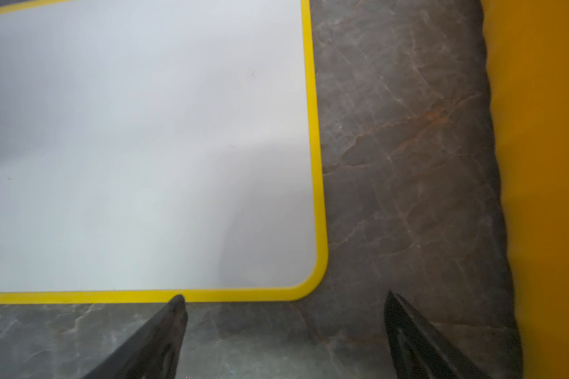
Input: in gripper frame, up/down to the whiteboard at (138, 160)?
Output: up: 3.5 centimeters
Input: distance left right from fingers to the whiteboard at (138, 160)?
Output: left: 9.1 centimeters
Input: From the camera, how far is the whiteboard at (138, 160)?
Output: 14.1 centimeters
